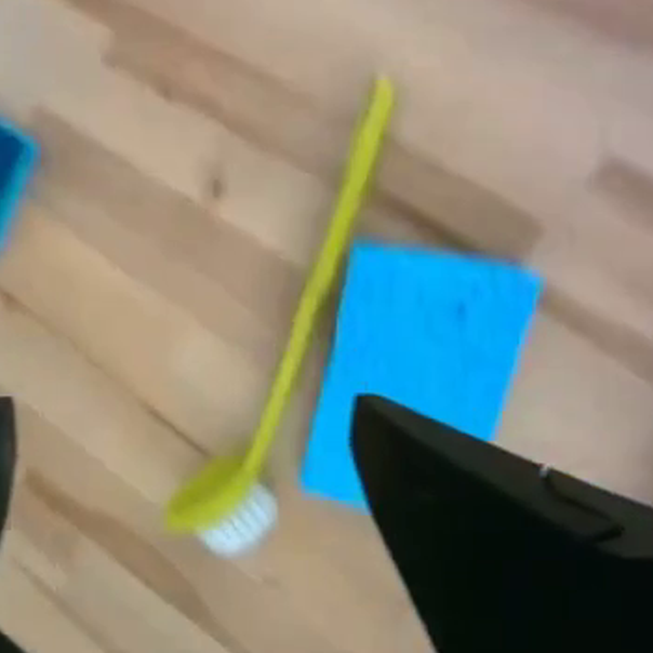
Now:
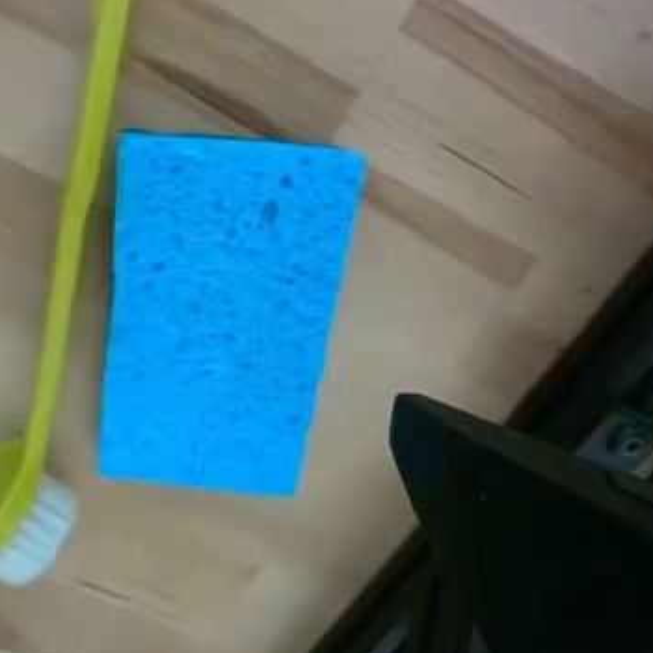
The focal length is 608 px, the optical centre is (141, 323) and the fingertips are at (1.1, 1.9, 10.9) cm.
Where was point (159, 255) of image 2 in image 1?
[371, 332]
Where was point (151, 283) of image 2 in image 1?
[362, 351]
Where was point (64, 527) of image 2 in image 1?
[266, 522]
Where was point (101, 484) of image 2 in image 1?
[299, 498]
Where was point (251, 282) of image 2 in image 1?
[440, 361]
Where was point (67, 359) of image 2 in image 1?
[289, 400]
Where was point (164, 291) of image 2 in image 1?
[371, 358]
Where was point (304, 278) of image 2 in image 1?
[481, 363]
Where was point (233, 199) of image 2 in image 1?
[433, 298]
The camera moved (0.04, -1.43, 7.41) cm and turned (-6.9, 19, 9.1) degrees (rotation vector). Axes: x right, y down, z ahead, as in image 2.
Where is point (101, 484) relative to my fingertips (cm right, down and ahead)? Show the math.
In image 1: (299, 498)
Lens distortion: small
Corrected for the turn = (299, 498) rotated by (6.9, -19, -9.1) degrees = (112, 406)
Shift in y = 406 - 484 = -78 px
Pixels from centre = 406 - 323 = 83 px
Depth = (focal length * move down - pixels from centre * move ahead) / shift = (608 * (-1.43) - 83 * 7.41) / (-78) = (-869.44 - 615.03) / (-78) = -1484.47 / (-78) = 19.0 cm
Right of the camera = (x - centre x) * depth / focal length = (101 - 141) * 19.0 / 608 = -1.2 cm
Down from the camera = (y - centre y) * depth / focal length = (484 - 323) * 19.0 / 608 = 5.0 cm
Offset = (right, down, depth) - fingertips = (-1.2, 5.0, 19.0) - (1.1, 1.9, 10.9) = (-2.3, 3.1, 8.1) cm
Is that point where the fingertips would close? no
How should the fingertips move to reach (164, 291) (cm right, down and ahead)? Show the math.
In image 1: (371, 358)
Lens distortion: small
Corrected for the turn = (371, 358) rotated by (6.9, -19, -9.1) degrees = (157, 265)
Shift in y = 265 - 291 = -26 px
Pixels from centre = 265 - 323 = -58 px
Depth = (focal length * move down - pixels from centre * move ahead) / shift = (608 * (-1.43) - (-58) * 7.41) / (-26) = (-869.44 - (-429.78)) / (-26) = -439.66 / (-26) = 16.9 cm
Right of the camera = (x - centre x) * depth / focal length = (164 - 141) * 16.9 / 608 = 0.6 cm
Down from the camera = (y - centre y) * depth / focal length = (291 - 323) * 16.9 / 608 = -0.9 cm
Offset = (right, down, depth) - fingertips = (0.6, -0.9, 16.9) - (1.1, 1.9, 10.9) = (-0.5, -2.8, 6.0) cm
Is that point where the fingertips would close? no
